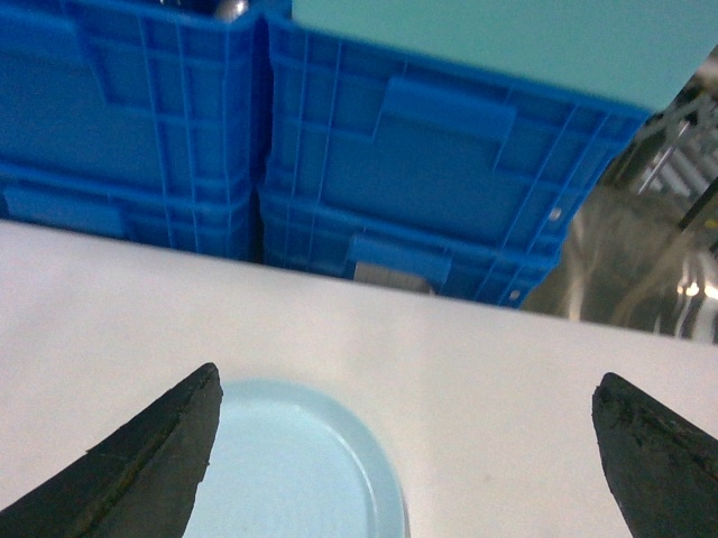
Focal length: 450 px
Estimate depth: the blue tray at pixel (285, 471). Use centimetres. Leave out the unit.
Answer:
29.8
Is the surface at (246, 322) further away from the camera than the surface at (487, 19)? True or false?
Answer:
True
what's the real distance the surface at (260, 385) to the blue tray at pixel (285, 471)
Use centimetres. Leave out the unit.
Answer:
7.1
Looking at this photo, what's the depth of the surface at (147, 297), in centimetres? Leave out the unit.
Answer:
38.6
Is the surface at (86, 374) further away from the camera than the surface at (383, 353)? True or false?
Answer:
False
I'm wondering how far the surface at (246, 322) is from the surface at (258, 26). Use centimetres. Leave out the unit.
Answer:
23.7
